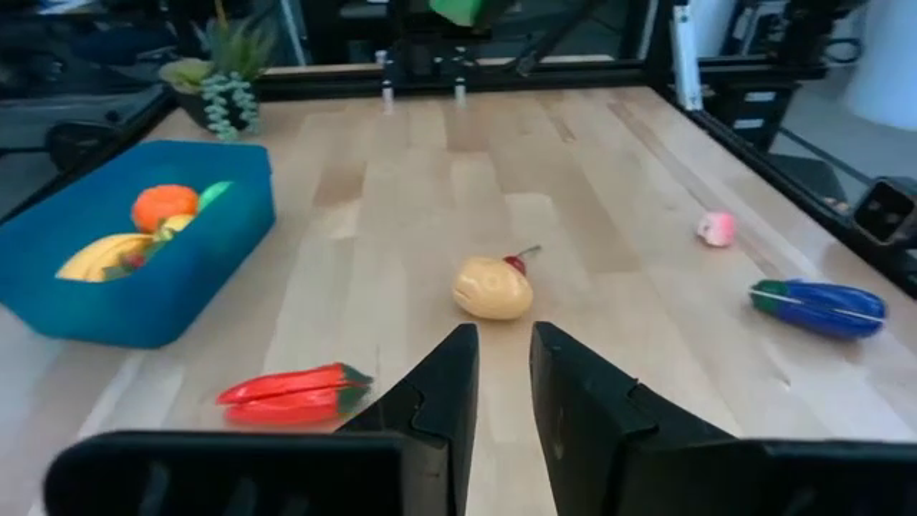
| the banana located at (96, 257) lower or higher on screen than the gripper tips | Higher |
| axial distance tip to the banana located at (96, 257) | 21.9 cm |
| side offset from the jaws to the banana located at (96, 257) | Left: 27.9 cm |
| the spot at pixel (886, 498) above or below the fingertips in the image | Below |
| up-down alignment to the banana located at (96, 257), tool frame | Down: 5.5 cm |
